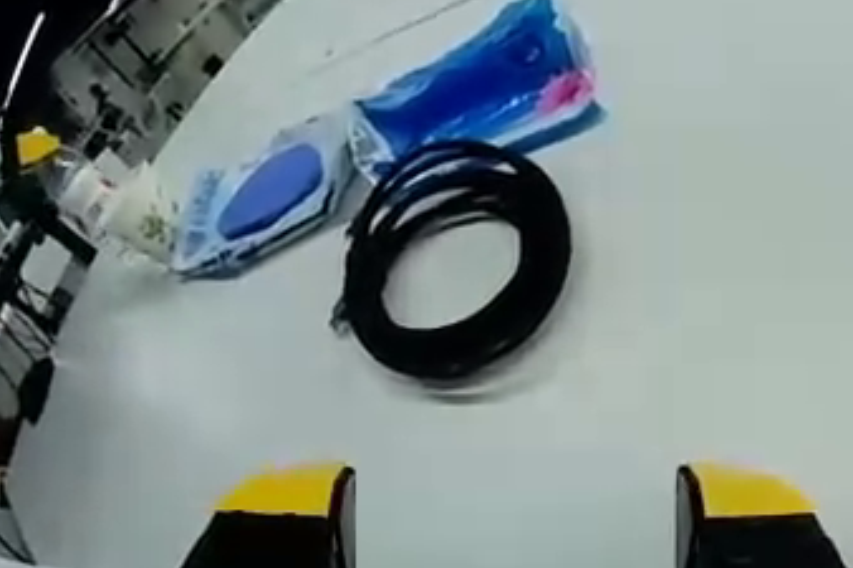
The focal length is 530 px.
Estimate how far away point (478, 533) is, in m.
0.146
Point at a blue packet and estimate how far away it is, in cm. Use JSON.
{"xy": [483, 84], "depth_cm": 27.4}
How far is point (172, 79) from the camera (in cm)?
392.7
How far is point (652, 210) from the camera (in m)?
0.190
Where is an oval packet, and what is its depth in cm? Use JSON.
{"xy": [263, 195], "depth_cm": 35.6}
